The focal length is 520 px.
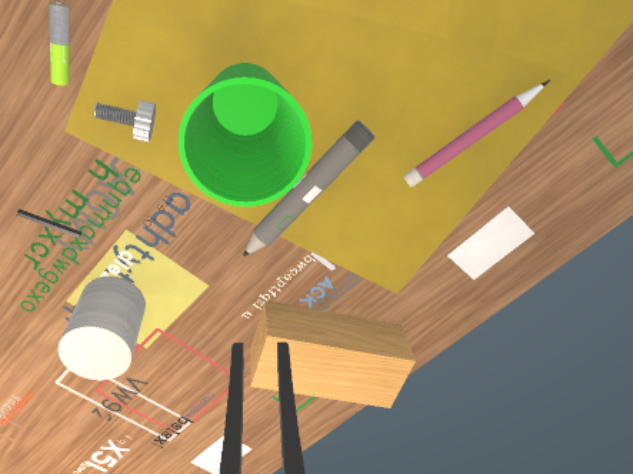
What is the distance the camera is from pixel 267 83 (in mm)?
249

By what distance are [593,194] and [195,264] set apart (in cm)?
29.6

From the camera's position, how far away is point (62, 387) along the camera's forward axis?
17.14 inches

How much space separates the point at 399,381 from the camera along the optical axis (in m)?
0.413

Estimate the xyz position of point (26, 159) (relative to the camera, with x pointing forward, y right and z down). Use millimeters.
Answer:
(333, -194, -52)

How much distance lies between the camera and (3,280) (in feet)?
1.233

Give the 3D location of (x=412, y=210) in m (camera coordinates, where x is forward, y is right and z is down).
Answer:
(0.388, 0.068, -0.019)

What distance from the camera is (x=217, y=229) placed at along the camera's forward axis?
0.376 m

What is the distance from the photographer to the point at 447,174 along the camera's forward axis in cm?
37.7

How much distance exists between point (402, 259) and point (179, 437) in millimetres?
276

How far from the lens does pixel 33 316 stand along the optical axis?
0.395 metres

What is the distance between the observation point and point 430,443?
6.357 ft
